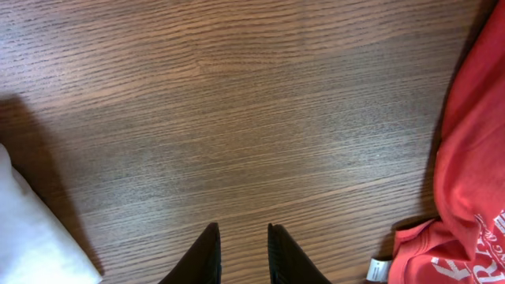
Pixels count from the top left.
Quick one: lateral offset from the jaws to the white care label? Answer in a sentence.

Taken left-right from the claw, the white care label is located 5.5 in right.

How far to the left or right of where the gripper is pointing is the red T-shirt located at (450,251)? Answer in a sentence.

The side offset from the fingertips to the red T-shirt works out to 7.6 in right.

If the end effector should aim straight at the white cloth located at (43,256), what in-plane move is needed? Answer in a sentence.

In the wrist camera view, aligning the jaws with the white cloth takes a move of 6.8 in left and 4.1 in down.

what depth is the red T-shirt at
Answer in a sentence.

The red T-shirt is at a depth of 9.7 in.

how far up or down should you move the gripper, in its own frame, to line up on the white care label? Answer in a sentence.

For the arm to point straight at the white care label, its up/down shift in the gripper's own frame is 6.8 in down.

